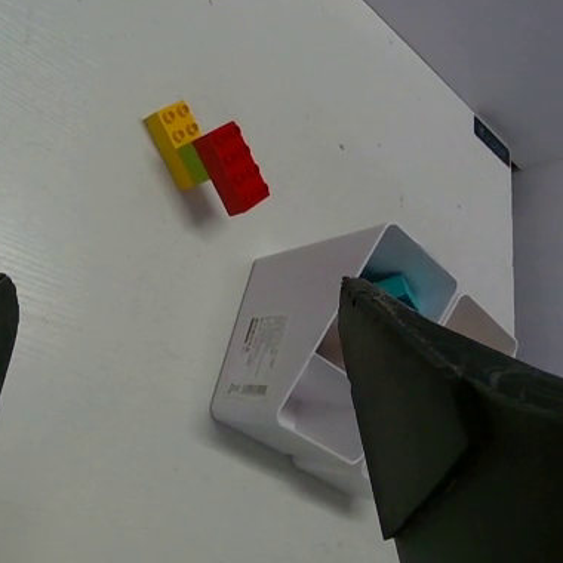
1. Estimate depth: the yellow brick. (in inches) Round it.
18 inches.
2. For the log: distance between the red lego at <225, 156> and the yellow brick at <172, 126>, in inches? Round it.
2 inches.
3. Where along the depth axis is the red lego at <225, 156>, counting from the camera, in inches? Round it.
17 inches.
